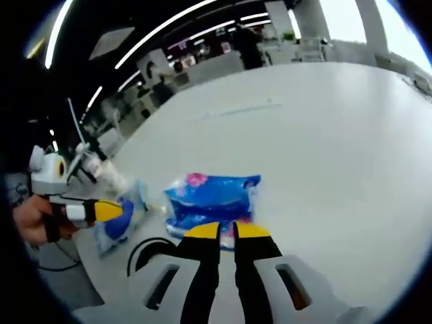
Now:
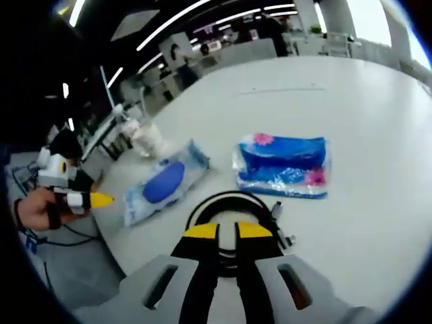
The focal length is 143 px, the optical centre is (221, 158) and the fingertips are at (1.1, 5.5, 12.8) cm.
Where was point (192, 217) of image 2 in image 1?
[132, 257]
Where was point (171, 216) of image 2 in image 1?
[123, 251]
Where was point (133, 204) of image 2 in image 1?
[99, 237]
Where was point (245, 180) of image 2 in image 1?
[173, 226]
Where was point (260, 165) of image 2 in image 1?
[187, 211]
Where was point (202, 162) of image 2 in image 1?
[142, 204]
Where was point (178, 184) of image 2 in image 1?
[127, 224]
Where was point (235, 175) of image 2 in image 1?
[164, 221]
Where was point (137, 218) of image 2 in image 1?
[102, 250]
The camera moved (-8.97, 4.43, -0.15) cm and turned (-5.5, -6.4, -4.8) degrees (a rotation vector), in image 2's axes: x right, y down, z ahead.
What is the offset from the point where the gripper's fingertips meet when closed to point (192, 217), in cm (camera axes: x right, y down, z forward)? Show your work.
Match in image 1: (132, 257)
Lens distortion: too large to triangulate
Depth by eye ≈ 17.5 cm
Right of the camera ≈ -3.9 cm
Down from the camera ≈ 7.8 cm
Offset = (right, down, depth) - fingertips = (-3.9, 7.8, 17.5) - (1.1, 5.5, 12.8) = (-5.0, 2.3, 4.7) cm
Would closing now pinch that exact spot? no
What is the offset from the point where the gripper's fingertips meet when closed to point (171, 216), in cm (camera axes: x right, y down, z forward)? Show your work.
Match in image 1: (123, 251)
Lens distortion: too large to triangulate
Depth by eye ≈ 21.1 cm
Right of the camera ≈ -8.4 cm
Down from the camera ≈ 9.5 cm
Offset = (right, down, depth) - fingertips = (-8.4, 9.5, 21.1) - (1.1, 5.5, 12.8) = (-9.5, 4.0, 8.3) cm
Would closing now pinch that exact spot? no
